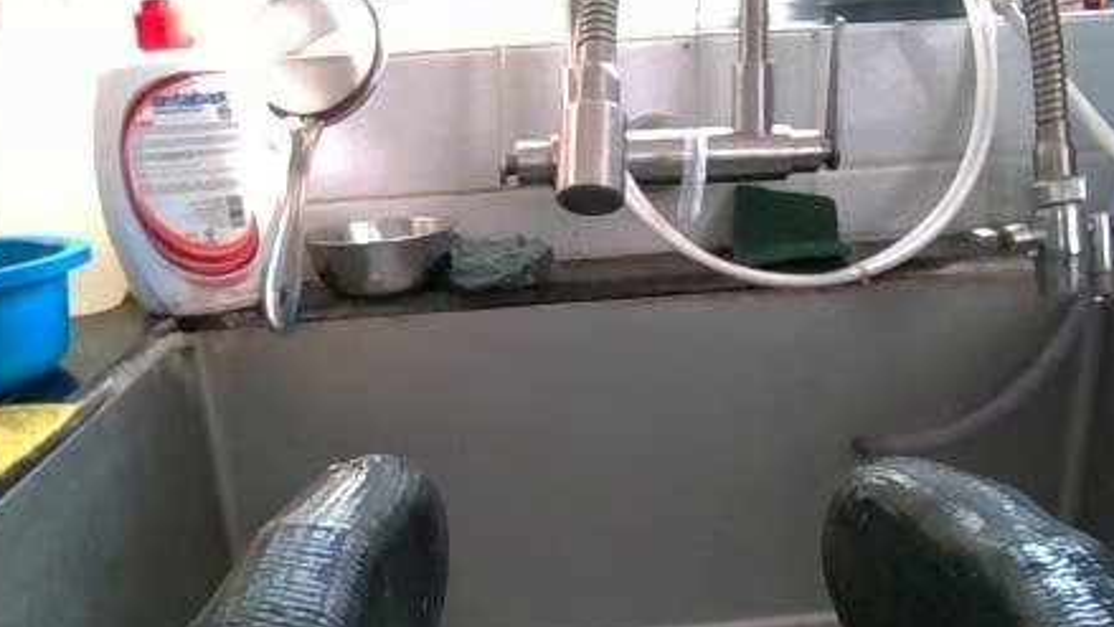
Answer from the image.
Suppose the bottle at x=178, y=156 stays put and the sponge is blown away from it. Would the sponge drift to the right in the photo? yes
Which would survive longer if the image were gradually cropped from the left: the bottle at x=178, y=156 or the sponge? the sponge
